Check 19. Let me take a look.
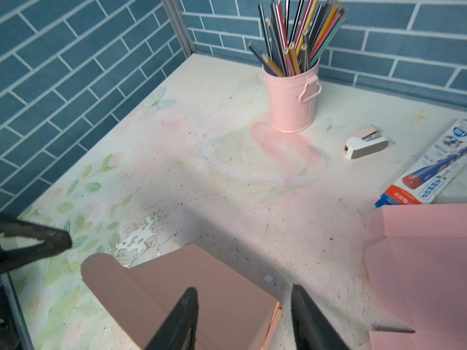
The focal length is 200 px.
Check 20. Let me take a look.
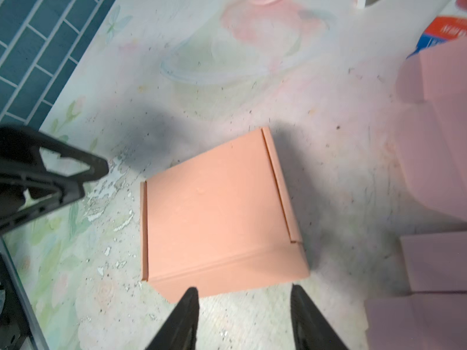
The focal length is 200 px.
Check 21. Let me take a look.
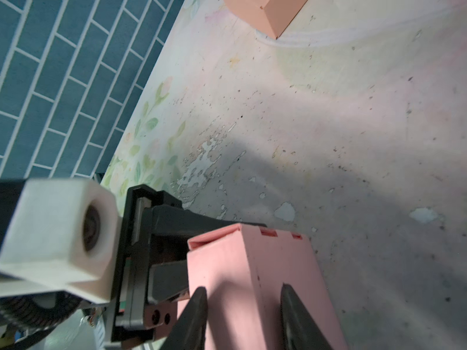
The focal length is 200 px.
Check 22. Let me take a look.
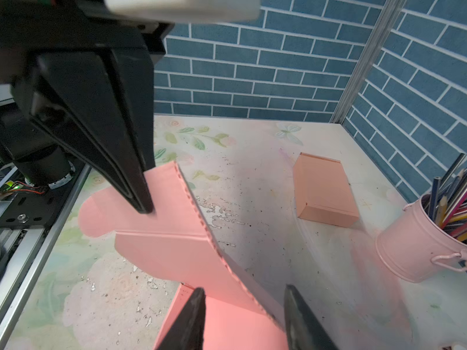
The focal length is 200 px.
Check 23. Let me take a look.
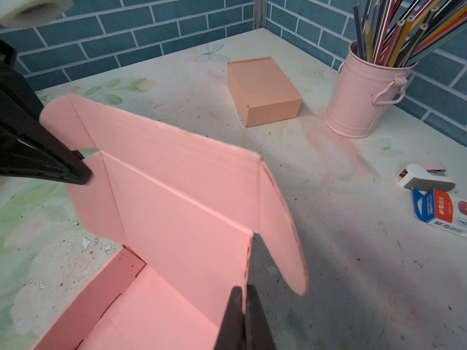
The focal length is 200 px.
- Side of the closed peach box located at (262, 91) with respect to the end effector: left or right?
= right
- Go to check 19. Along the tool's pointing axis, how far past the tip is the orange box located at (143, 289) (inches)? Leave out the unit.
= 2.6
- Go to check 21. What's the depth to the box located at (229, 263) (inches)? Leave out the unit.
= 3.8
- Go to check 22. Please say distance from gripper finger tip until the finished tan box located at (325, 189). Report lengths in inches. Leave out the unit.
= 14.2
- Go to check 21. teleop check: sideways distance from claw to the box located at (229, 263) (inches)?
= 0.2 left
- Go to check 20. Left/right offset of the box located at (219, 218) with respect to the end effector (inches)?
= 0.7 left
